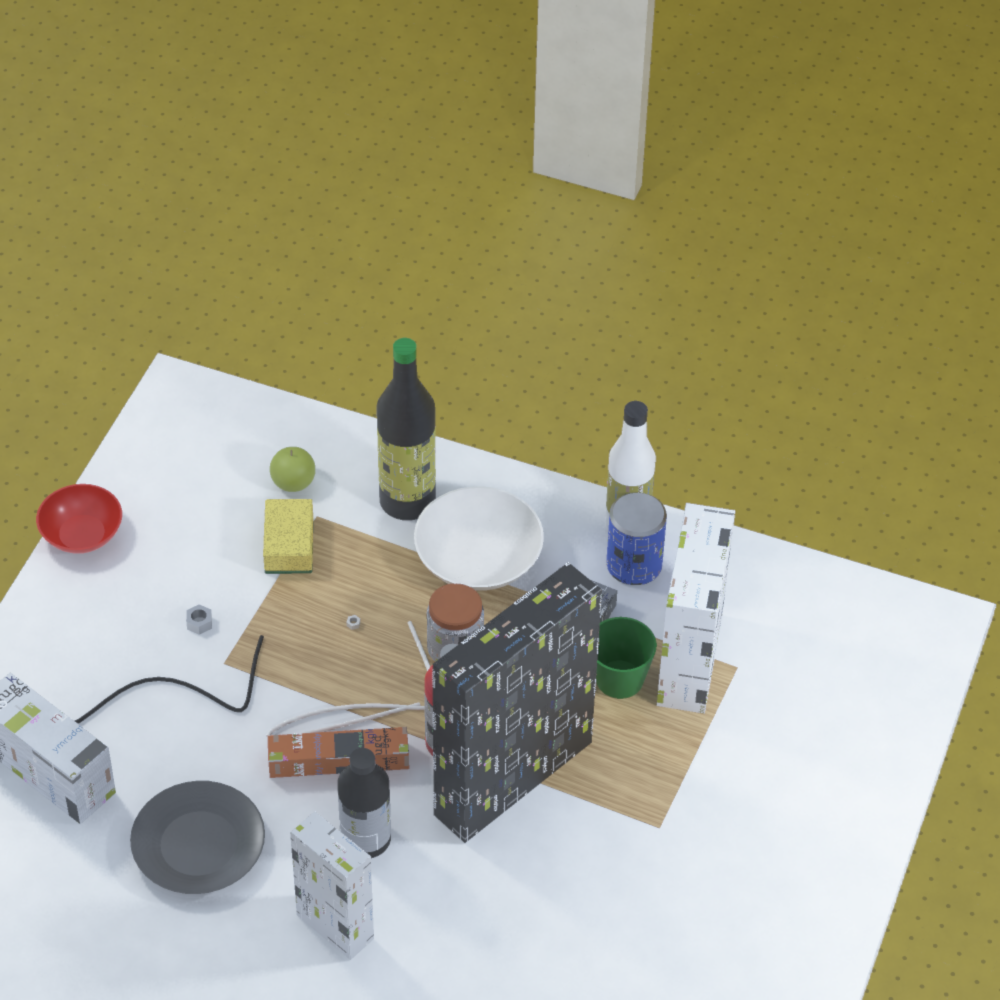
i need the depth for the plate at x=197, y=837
Roughly 3.43 m from the viewpoint.
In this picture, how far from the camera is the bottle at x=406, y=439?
Approximately 3.64 m.
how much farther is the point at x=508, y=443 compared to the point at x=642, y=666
That's about 1.14 m.
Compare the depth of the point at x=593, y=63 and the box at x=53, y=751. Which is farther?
The farther one is the point at x=593, y=63.
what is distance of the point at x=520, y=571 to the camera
Its depth is about 3.68 m.
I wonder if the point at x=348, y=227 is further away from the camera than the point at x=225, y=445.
yes
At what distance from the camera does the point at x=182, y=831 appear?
That's 3.44 m.
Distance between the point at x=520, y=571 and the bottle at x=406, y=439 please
About 0.23 m.
